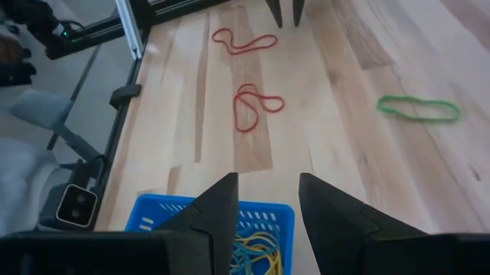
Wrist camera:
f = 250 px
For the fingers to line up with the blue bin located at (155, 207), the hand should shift 0.102 m to the left.
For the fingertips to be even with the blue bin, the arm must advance 0.115 m.
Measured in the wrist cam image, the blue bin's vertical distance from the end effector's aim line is 0.097 m down.
